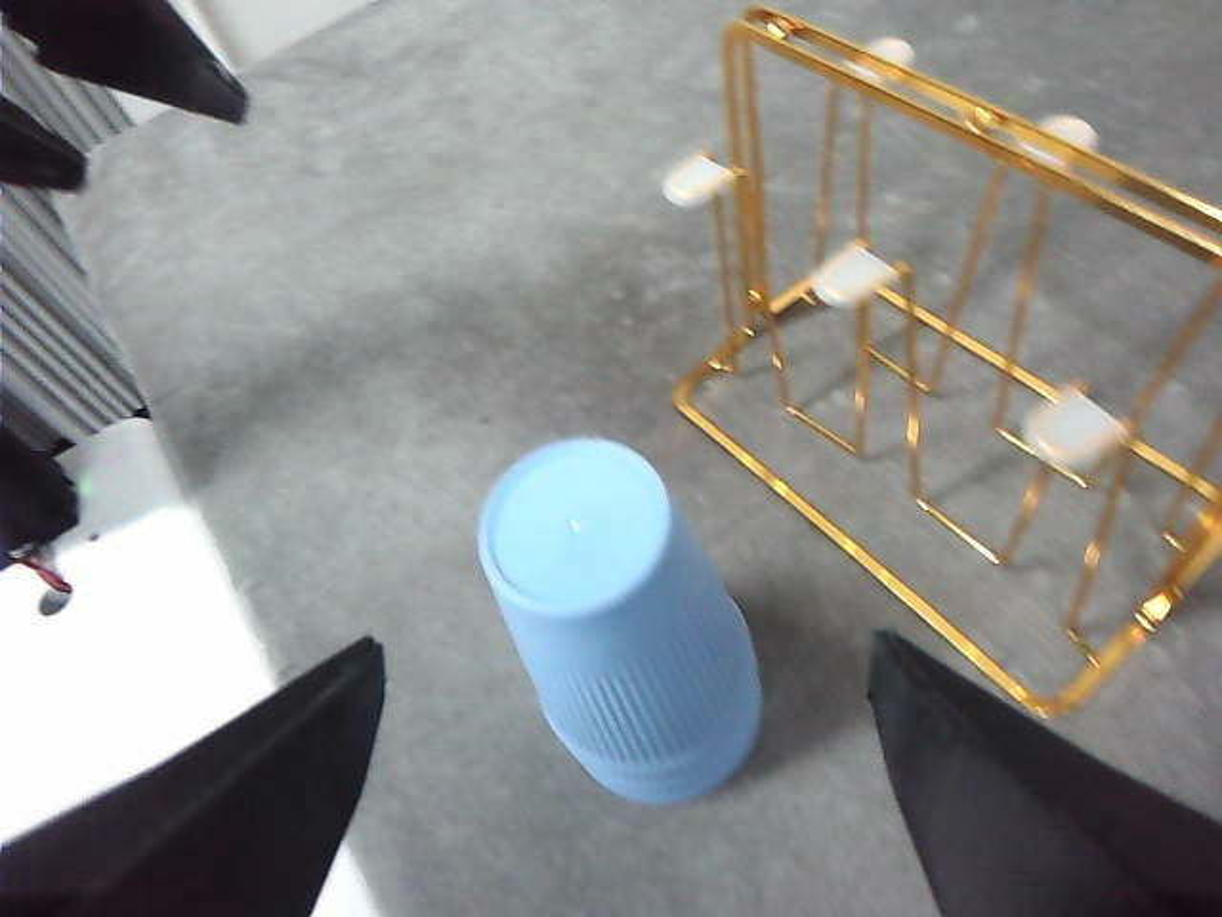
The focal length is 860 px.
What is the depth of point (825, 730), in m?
0.34
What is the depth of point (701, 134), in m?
0.57
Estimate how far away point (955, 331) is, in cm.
43.8
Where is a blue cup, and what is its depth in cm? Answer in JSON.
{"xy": [621, 616], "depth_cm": 24.0}
